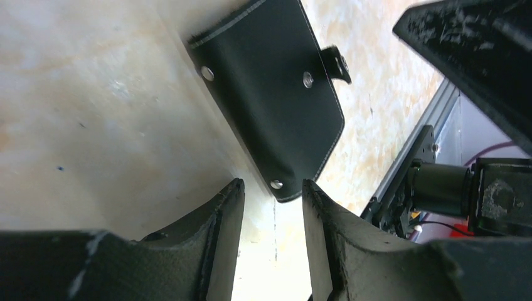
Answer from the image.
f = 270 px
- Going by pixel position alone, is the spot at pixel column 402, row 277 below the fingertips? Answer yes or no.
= yes
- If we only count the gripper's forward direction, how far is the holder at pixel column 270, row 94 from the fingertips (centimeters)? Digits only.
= 3.3
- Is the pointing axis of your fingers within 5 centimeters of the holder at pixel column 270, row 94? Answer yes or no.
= yes
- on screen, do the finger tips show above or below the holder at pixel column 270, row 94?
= below
